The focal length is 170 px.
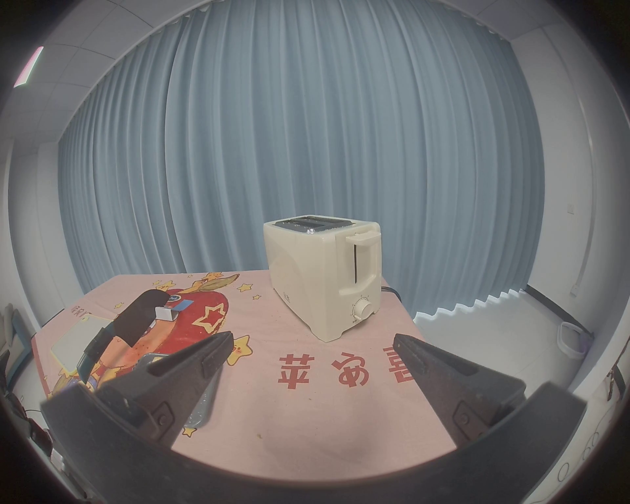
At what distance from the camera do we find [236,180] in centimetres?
89.0

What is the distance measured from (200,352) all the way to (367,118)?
1.117 meters

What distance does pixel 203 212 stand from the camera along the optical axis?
0.942 meters

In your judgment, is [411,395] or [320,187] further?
[320,187]

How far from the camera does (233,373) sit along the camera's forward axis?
0.188 m

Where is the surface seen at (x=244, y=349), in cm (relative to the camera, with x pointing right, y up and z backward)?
(-10.7, -15.1, -23.1)

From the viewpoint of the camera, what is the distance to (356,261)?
9.11 inches

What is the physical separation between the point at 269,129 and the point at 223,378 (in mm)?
1056

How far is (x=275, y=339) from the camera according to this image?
9.90 inches

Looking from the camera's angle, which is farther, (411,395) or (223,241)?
(223,241)

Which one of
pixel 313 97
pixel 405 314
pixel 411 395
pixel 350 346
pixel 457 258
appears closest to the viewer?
pixel 411 395

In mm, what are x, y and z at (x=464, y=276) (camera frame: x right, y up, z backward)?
(1180, -190, -1066)

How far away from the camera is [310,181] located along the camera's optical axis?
91.1cm

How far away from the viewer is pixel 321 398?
0.158m

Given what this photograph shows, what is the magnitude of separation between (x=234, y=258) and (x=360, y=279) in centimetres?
100.2

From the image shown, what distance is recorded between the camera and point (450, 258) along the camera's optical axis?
1020mm

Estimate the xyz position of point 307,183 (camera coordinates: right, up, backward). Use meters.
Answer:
(-0.038, 0.379, -0.911)

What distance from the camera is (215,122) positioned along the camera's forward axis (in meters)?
0.772

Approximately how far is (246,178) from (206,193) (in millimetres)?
287

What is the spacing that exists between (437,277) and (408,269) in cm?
27.3

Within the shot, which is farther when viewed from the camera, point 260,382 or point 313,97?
point 313,97

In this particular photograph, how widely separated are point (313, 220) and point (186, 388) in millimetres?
315

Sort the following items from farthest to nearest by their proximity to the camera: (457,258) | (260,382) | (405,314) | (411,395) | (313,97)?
(457,258), (313,97), (405,314), (260,382), (411,395)
